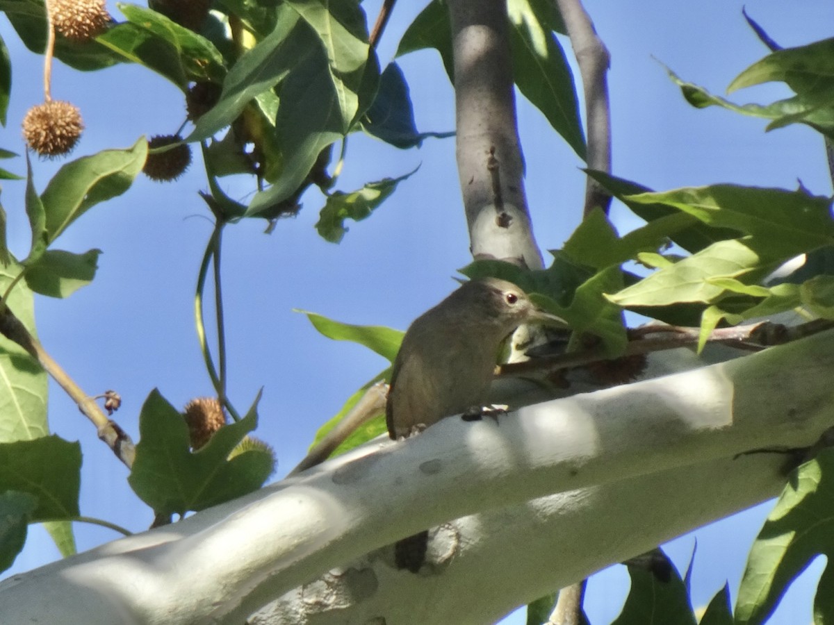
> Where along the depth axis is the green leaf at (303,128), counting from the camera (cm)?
That's 61.0 centimetres.
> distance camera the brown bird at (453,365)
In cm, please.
The brown bird at (453,365) sits about 56.0 centimetres away.
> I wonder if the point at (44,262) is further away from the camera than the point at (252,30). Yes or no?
No.
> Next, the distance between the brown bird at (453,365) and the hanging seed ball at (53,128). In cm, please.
Estimated: 22.7 centimetres.
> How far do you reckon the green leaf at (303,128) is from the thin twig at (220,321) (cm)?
I get 9.9 centimetres.
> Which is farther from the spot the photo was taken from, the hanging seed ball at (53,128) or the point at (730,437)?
The hanging seed ball at (53,128) is deeper.
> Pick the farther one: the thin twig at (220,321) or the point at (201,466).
The thin twig at (220,321) lies farther out.
